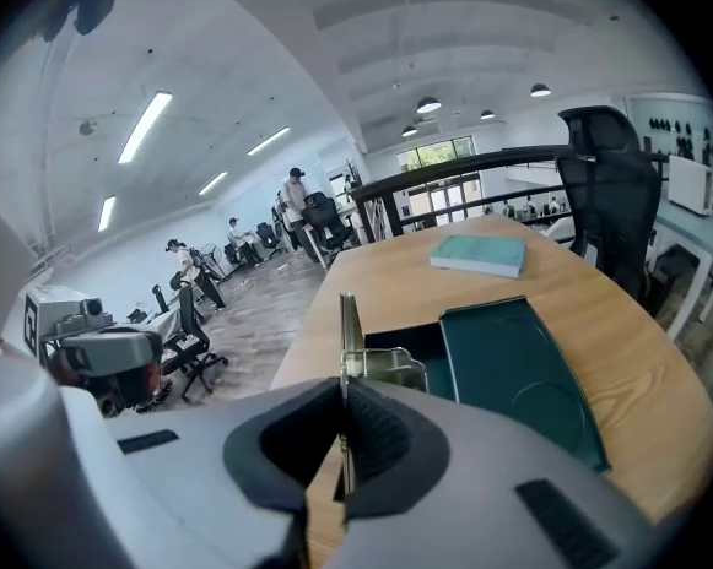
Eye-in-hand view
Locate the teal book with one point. x=476, y=255
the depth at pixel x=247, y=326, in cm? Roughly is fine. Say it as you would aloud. two hundred twenty-seven centimetres
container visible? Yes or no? yes
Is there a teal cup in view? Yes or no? no
